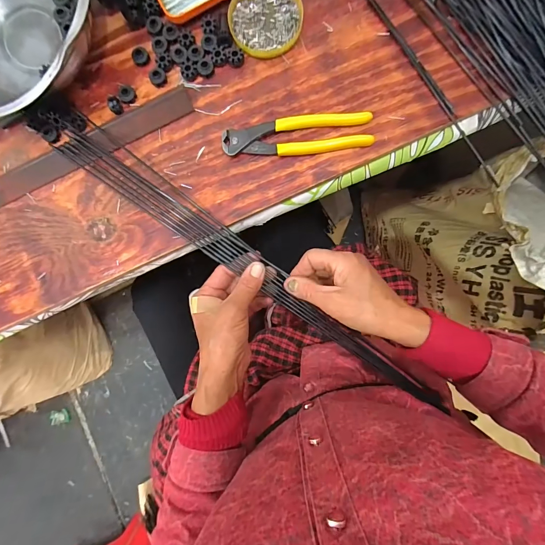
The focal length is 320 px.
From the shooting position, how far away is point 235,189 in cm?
37.3

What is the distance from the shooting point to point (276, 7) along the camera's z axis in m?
0.375

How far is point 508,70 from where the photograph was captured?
14.30 inches

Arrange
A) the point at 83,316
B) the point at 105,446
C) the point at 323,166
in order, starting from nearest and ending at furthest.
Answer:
the point at 323,166
the point at 83,316
the point at 105,446

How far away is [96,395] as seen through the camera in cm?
118.1

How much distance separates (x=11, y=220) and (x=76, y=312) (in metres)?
0.716

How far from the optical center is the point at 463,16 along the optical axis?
1.197ft

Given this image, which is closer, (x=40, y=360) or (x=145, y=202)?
(x=145, y=202)

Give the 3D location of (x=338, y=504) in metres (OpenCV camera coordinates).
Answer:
(0.041, 0.144, 0.202)

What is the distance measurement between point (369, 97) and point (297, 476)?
1.260 feet

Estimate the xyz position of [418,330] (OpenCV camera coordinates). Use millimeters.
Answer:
(133, 53, 296)

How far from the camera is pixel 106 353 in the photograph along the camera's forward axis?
114.8cm

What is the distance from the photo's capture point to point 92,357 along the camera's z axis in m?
1.095

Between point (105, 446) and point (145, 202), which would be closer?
point (145, 202)

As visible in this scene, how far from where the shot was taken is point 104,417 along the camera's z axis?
1.175 metres

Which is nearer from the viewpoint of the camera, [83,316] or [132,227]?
[132,227]

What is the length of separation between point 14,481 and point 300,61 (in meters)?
1.685

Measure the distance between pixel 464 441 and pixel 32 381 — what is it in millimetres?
1086

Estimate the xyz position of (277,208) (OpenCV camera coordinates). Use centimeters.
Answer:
(0.6, -7.8, 39.6)

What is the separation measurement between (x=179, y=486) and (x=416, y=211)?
2.702 feet

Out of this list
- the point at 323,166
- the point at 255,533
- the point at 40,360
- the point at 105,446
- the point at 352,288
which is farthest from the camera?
the point at 105,446

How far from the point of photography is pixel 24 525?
4.015 feet

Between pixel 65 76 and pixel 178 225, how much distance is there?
0.208 metres
